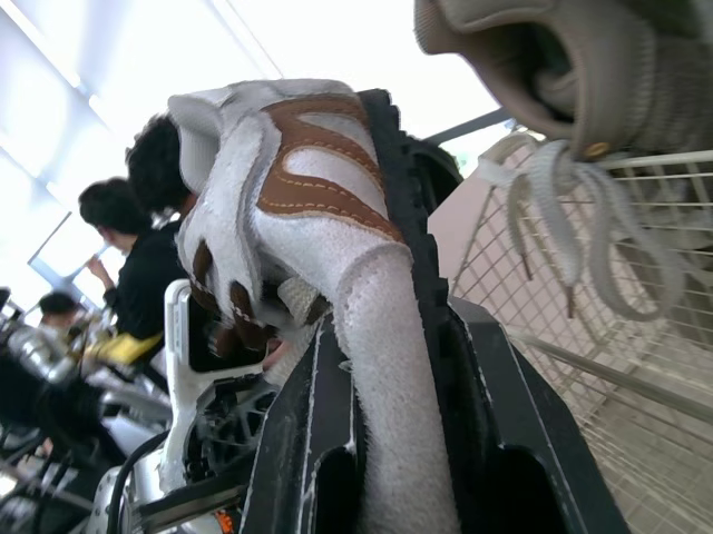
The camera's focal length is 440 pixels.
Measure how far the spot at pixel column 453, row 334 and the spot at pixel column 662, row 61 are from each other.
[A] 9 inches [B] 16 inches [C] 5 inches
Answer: C
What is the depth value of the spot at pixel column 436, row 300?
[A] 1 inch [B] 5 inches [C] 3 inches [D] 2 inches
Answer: C
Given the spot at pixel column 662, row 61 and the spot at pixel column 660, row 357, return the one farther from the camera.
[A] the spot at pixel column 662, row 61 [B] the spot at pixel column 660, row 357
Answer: B
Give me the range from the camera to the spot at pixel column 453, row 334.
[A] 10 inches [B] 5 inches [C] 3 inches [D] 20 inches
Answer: C
